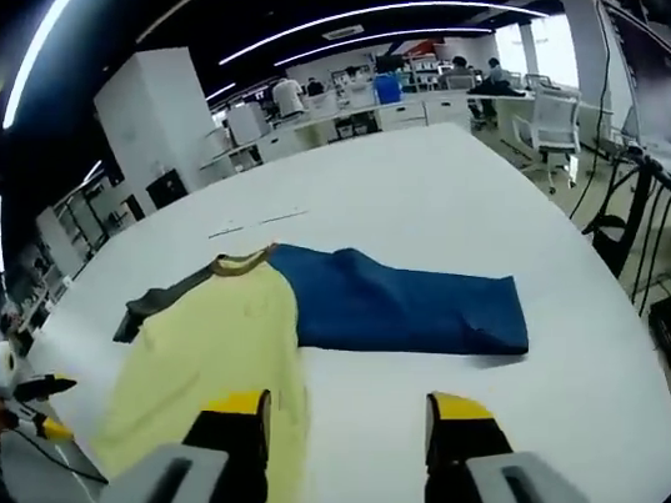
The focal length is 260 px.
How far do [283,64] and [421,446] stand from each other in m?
6.972

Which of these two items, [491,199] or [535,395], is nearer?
[535,395]

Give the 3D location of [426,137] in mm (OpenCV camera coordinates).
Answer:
(300, -386, 788)

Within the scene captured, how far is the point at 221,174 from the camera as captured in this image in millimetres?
2935

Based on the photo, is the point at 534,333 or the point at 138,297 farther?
the point at 138,297

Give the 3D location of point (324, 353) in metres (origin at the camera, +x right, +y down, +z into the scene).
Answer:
(-0.012, 0.103, 0.252)

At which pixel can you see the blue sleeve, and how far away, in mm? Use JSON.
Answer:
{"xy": [410, 302], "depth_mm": 266}

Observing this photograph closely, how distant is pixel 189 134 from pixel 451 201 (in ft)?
10.269

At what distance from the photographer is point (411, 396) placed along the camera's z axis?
0.188m

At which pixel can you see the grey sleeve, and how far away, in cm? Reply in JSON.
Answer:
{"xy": [160, 300], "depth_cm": 42.4}

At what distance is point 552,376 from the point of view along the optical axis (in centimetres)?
14.8

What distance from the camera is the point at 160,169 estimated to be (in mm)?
2409

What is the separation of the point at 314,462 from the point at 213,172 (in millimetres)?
3233

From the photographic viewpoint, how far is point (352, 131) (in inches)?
174.47

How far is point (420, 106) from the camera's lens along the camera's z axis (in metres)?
1.924

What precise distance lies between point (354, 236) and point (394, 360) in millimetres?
227

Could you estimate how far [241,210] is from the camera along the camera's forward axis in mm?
697

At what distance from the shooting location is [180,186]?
2.442 meters
